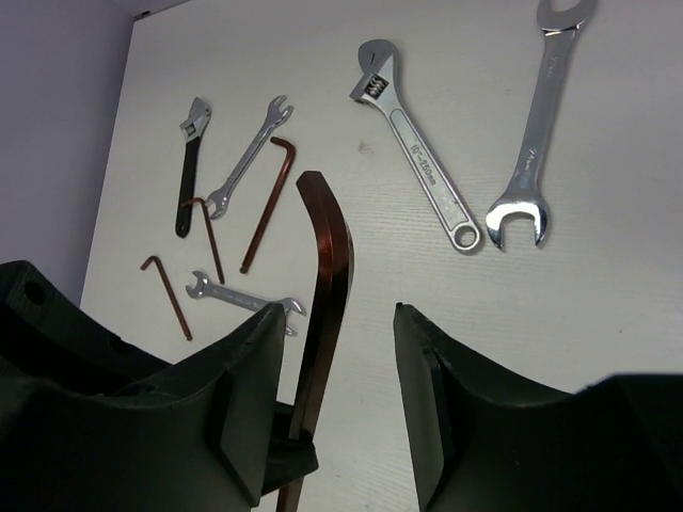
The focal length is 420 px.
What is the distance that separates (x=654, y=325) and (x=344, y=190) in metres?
0.279

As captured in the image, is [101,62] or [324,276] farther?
[101,62]

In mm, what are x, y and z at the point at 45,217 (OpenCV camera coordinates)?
(-448, -57, 637)

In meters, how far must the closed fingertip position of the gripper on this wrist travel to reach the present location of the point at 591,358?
0.240

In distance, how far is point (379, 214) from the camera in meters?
0.404

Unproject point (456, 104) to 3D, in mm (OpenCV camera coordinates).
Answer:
(108, -137, 381)

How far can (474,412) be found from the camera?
6.0 centimetres

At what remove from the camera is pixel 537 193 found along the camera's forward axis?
0.331 metres

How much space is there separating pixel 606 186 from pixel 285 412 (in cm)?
28.7

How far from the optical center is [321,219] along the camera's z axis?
124 mm

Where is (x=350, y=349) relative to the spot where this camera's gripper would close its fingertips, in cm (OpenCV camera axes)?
(1.2, 6.9, 24.8)

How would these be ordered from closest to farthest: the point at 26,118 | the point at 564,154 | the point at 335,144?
1. the point at 564,154
2. the point at 335,144
3. the point at 26,118

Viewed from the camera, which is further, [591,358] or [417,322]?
[591,358]

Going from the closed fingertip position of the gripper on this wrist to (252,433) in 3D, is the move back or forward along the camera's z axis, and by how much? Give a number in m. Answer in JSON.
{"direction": "back", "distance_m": 0.049}

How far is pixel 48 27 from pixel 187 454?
0.791 metres

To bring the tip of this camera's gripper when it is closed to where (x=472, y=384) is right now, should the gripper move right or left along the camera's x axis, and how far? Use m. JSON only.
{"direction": "right", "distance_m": 0.024}

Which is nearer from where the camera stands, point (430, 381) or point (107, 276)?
point (430, 381)

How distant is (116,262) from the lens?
620 mm

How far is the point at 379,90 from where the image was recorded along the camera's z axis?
41.4 cm

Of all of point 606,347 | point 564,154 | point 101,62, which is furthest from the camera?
point 101,62

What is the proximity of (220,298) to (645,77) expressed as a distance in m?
0.450

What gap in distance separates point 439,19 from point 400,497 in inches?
17.22

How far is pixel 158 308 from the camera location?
55.3 centimetres

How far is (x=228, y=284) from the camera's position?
493 mm

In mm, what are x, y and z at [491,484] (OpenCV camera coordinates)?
(22, 33, 60)

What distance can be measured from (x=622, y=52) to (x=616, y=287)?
7.08 inches

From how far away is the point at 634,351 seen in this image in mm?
285
